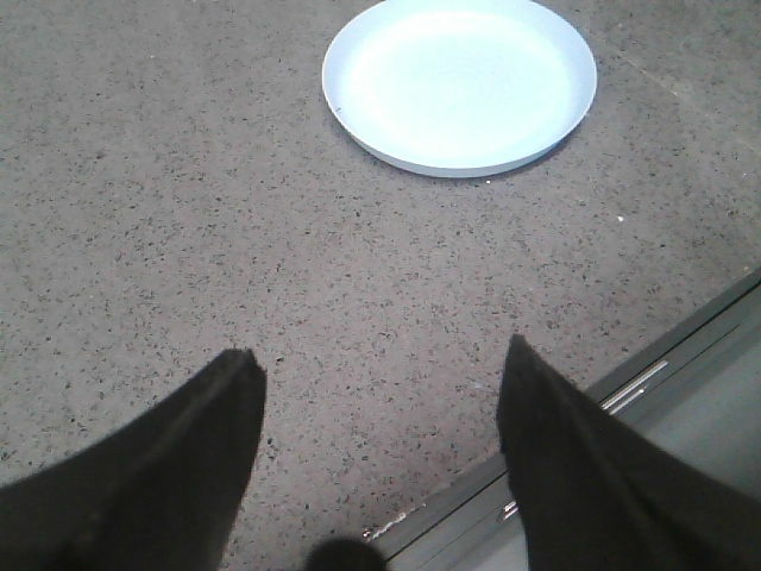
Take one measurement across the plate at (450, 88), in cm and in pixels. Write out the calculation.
Physical span ≈ 17.8 cm
Edge pixels: (324, 88), (595, 88)
Span in the image = 595 − 324 = 271 px
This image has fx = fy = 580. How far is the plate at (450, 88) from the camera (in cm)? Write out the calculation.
Distance from the camera = focal length × physical span ÷ span in the image = 580 × 17.8 ÷ 271 = 38.1 cm
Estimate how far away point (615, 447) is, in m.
0.082
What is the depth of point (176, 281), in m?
0.335
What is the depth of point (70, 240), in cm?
35.4
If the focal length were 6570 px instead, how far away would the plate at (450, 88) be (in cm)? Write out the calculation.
Distance from the camera = focal length × physical span ÷ span in the image = 6570 × 17.8 ÷ 271 = 431.5 cm
